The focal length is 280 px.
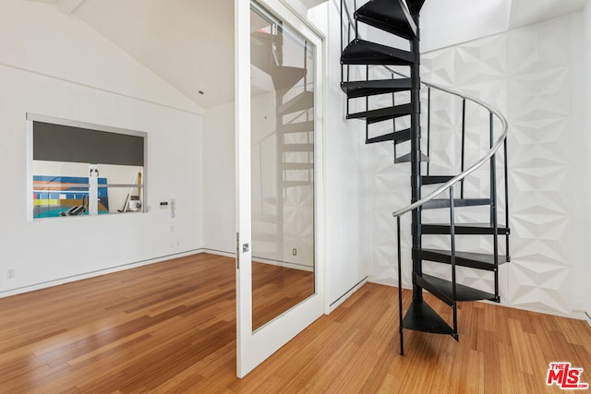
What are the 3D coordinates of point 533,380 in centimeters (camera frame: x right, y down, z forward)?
(158, 122, 184)

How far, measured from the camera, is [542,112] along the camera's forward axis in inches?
110

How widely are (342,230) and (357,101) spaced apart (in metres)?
1.65

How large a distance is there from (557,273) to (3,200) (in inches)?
249

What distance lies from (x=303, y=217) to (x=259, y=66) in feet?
4.50

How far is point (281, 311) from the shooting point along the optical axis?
7.64ft

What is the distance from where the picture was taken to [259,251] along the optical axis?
2137 mm

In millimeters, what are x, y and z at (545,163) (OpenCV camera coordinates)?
(2524, -336, 2803)

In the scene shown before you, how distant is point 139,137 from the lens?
4859mm

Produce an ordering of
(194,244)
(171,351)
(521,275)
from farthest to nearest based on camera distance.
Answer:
(194,244), (521,275), (171,351)

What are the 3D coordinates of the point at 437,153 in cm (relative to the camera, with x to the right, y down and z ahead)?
(172, -53, 336)

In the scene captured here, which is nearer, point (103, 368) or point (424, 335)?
point (103, 368)

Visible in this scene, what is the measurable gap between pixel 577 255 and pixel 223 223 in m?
5.04

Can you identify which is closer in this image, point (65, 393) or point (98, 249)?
point (65, 393)

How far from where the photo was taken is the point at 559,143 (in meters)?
2.74

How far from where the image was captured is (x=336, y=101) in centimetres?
305

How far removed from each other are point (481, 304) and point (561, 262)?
34.0 inches

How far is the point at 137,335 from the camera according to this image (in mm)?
2477

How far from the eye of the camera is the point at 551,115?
2.77m

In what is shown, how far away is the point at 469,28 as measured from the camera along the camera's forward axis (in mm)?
3135

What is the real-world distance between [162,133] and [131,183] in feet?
3.49

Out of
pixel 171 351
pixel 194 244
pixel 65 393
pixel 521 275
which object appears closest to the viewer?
pixel 65 393

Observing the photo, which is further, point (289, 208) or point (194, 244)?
point (194, 244)
